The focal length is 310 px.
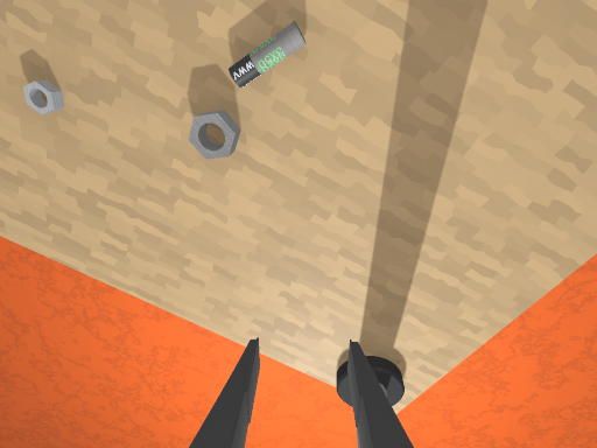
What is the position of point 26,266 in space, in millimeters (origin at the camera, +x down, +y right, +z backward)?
(178, -1139, -1315)

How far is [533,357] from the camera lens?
4.137 feet

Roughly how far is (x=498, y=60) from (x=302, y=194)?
0.198 metres

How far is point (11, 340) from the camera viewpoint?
61.14 inches

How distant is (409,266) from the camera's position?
0.347 m

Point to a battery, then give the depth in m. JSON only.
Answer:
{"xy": [267, 55], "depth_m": 0.249}

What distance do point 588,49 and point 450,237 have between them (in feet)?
0.598

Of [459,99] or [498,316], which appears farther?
[498,316]

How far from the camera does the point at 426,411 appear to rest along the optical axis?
4.855 ft

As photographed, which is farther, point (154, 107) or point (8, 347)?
point (8, 347)

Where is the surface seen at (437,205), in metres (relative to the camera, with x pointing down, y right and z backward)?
(-0.018, 0.138, -0.312)

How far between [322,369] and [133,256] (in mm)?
290

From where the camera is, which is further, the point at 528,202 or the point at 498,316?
the point at 498,316

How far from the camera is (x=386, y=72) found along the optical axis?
10.34 inches

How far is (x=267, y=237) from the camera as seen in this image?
348 millimetres

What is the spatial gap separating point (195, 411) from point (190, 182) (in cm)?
175.5

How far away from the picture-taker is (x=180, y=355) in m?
1.475

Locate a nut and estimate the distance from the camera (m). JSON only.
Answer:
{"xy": [203, 138], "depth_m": 0.294}

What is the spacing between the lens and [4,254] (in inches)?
51.09
